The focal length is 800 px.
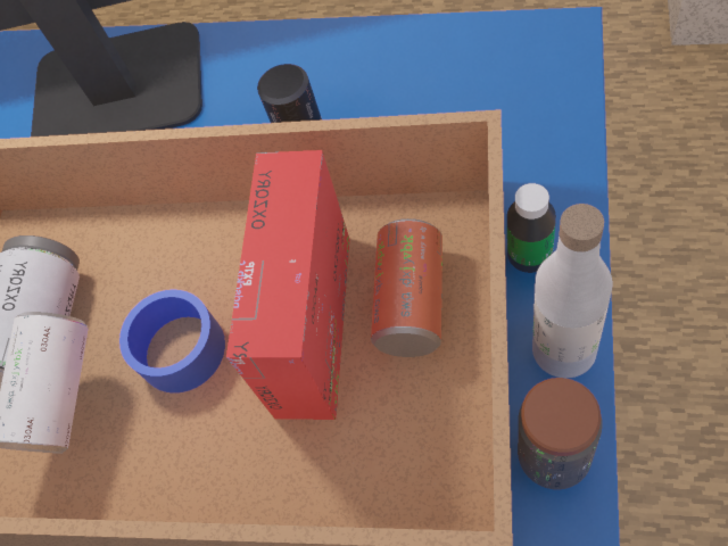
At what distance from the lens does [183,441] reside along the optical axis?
0.78 meters

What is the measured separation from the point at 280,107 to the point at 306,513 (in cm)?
39.1

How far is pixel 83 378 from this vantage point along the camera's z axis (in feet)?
2.73

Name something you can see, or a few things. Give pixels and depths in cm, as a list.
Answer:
- jar (557, 432): 61.3 cm
- monitor (102, 76): 96.4 cm
- bottle (571, 296): 62.0 cm

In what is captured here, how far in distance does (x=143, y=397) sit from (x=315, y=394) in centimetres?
21.0

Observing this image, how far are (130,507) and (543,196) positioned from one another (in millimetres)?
482

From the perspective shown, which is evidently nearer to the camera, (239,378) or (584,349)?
(584,349)

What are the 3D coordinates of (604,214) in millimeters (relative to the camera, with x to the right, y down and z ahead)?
(248, -60, 828)

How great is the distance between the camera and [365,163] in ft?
2.72

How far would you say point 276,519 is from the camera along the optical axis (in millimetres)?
732

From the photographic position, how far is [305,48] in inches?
39.62

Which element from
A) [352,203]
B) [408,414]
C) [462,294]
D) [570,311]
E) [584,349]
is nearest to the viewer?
[570,311]

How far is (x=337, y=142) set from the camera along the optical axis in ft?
2.63

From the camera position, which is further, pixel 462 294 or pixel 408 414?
pixel 462 294

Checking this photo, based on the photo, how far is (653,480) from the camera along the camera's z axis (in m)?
1.49

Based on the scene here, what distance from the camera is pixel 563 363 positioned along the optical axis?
72.3 centimetres

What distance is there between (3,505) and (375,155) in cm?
50.2

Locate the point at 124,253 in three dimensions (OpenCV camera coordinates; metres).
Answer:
(-0.268, -0.022, 0.900)
